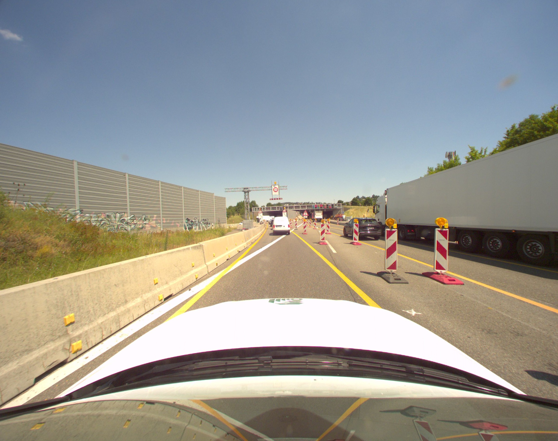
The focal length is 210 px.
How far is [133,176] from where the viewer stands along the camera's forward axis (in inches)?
744

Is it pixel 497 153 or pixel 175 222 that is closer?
pixel 497 153

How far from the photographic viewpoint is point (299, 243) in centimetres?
1376

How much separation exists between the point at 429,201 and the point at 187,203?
84.9ft

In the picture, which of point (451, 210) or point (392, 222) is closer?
point (451, 210)

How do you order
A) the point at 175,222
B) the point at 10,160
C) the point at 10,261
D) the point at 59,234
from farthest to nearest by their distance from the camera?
the point at 175,222 > the point at 10,160 > the point at 59,234 > the point at 10,261

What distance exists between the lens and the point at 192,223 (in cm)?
2801

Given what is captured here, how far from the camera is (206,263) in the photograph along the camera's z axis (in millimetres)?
6211

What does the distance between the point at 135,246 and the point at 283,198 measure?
24.9 m

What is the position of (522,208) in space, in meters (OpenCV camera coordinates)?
(8.17, -0.37, 7.13)

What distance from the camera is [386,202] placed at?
17.7m

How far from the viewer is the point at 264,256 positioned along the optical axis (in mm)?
8754

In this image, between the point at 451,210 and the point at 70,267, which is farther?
the point at 451,210

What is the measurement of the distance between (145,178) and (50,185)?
772 centimetres

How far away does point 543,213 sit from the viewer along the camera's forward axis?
652cm

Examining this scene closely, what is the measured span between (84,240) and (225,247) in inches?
183

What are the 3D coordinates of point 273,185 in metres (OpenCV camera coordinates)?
(-1.44, -5.41, 33.51)

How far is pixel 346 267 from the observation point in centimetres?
672

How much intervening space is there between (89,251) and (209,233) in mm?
12832

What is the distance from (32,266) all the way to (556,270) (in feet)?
49.2

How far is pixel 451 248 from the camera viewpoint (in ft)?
34.6

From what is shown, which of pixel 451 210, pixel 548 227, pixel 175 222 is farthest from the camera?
pixel 175 222

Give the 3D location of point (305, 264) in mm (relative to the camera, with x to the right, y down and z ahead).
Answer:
(781, 1521, 7133)
